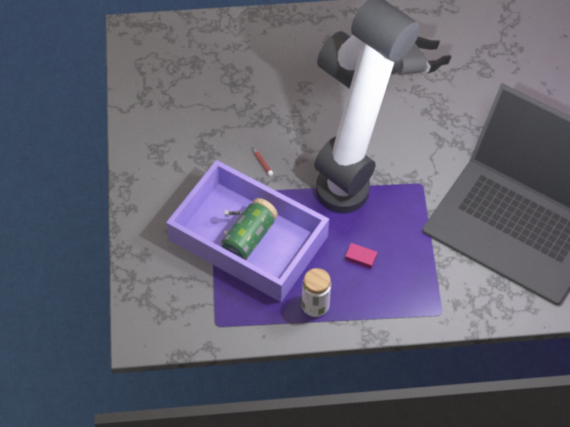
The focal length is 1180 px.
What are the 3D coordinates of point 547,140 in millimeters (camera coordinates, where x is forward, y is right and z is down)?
(2657, 592, -165)

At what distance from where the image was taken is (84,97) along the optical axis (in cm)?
384.7

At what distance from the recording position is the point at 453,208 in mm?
2706

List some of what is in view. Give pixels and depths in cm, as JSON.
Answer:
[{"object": "marker", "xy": [263, 162], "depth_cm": 277.5}]

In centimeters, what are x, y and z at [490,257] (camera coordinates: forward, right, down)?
(263.7, 46.0, 9.8)

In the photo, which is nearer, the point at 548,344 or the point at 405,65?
the point at 405,65

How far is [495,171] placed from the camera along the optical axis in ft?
9.05

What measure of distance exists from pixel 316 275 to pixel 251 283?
18.2 centimetres

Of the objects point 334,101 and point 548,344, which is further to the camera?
point 548,344

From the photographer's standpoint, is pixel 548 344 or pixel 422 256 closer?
pixel 422 256

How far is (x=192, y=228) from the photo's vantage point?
268.2 centimetres

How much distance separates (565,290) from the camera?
2.59 metres

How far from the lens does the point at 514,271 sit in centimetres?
261.8

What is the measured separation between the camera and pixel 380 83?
243.4 cm

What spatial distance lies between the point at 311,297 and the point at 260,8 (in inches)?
35.98

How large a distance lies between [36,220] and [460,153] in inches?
55.88

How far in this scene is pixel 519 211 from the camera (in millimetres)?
2702

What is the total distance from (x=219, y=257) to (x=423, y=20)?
0.89 meters
